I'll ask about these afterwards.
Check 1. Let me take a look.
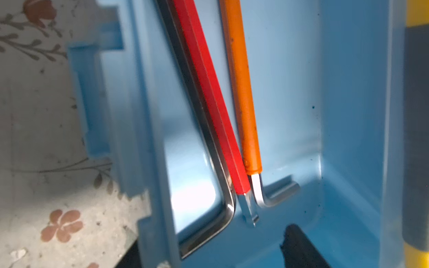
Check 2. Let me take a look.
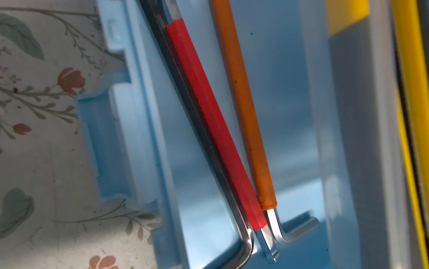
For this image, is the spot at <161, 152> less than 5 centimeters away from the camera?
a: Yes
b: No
b

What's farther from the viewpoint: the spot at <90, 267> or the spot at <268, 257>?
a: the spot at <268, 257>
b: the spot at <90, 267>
a

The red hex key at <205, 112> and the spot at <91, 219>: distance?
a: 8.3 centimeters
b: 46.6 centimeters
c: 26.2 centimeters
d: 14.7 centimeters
a

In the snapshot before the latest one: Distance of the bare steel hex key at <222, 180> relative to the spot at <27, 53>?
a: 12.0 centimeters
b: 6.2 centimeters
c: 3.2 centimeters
a

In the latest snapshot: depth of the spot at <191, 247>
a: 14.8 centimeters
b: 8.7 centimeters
a

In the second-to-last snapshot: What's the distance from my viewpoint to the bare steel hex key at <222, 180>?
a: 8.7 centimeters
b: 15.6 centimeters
b

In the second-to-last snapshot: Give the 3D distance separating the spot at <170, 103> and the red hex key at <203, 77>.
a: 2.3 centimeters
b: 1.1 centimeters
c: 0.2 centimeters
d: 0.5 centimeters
a

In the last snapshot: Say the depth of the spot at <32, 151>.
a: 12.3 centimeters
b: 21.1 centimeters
a

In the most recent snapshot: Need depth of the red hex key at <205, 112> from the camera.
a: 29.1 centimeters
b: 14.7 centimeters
b

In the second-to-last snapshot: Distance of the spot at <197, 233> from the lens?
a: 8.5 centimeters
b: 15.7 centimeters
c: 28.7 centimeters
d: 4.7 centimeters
b

